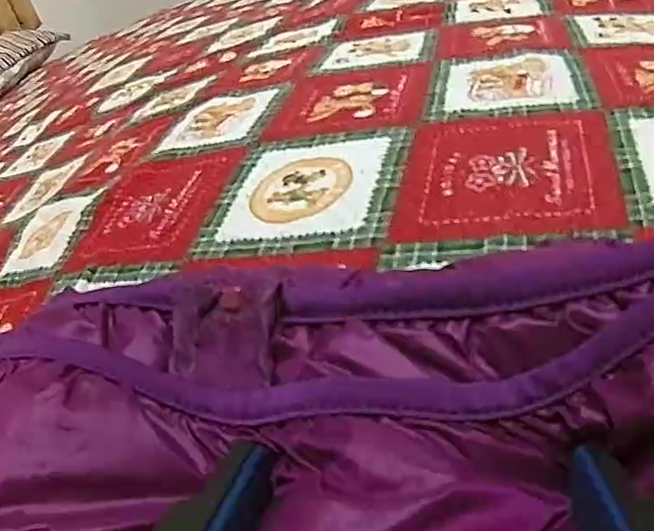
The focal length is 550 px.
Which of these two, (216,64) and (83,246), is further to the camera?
(216,64)

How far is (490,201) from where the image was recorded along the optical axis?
21.7cm

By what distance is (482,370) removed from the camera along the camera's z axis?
0.12 m

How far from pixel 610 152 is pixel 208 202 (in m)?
0.20

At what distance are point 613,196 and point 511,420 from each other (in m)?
0.13

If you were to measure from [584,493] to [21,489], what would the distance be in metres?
0.14

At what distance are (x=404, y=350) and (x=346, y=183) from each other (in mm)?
141

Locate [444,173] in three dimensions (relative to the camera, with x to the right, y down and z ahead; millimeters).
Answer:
(53, -42, 242)

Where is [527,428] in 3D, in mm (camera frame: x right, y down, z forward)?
(42, 35, 105)

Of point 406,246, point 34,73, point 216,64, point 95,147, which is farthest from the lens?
point 34,73

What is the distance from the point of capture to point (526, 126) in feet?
0.83

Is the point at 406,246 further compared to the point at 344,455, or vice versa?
the point at 406,246

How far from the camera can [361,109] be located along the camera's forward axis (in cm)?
31.6

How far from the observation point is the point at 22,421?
13.3 centimetres

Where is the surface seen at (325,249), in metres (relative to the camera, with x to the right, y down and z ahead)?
(-0.001, -0.007, 0.226)

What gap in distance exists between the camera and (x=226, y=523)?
8.4 cm

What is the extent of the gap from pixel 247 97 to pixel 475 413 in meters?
0.33

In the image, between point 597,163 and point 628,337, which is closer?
point 628,337

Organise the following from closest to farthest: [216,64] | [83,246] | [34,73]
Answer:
[83,246]
[216,64]
[34,73]

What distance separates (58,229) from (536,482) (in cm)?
33.2

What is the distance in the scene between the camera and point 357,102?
32.4cm

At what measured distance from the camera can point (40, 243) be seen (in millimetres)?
331

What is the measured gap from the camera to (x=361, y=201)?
24.4cm
